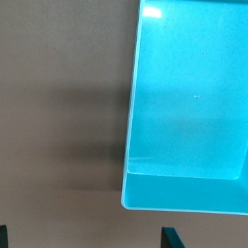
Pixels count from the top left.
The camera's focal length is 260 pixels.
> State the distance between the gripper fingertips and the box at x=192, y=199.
299 millimeters.
